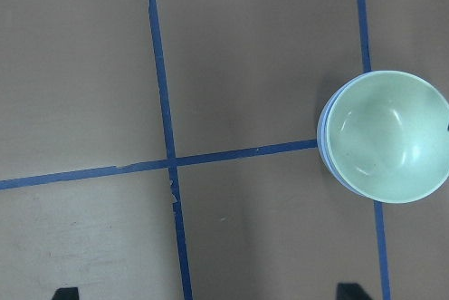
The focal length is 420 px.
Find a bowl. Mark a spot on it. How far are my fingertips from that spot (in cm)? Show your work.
Where the fingertips would meet: pixel (205, 294), depth ≈ 16.0 cm
Bowl: pixel (386, 142), depth ≈ 48.4 cm
Forward = object depth - fingertip depth = 48.4 - 16.0 = 32.4 cm
Right of the fingertips ≈ 23.3 cm
Down from the fingertips ≈ -5.7 cm
Total distance = √(forward² + right² + down²) = √(32.4² + 23.3² + (-5.7)²) = 40.3 cm
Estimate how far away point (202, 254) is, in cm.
49.2
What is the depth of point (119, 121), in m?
0.478
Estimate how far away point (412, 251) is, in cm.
50.9
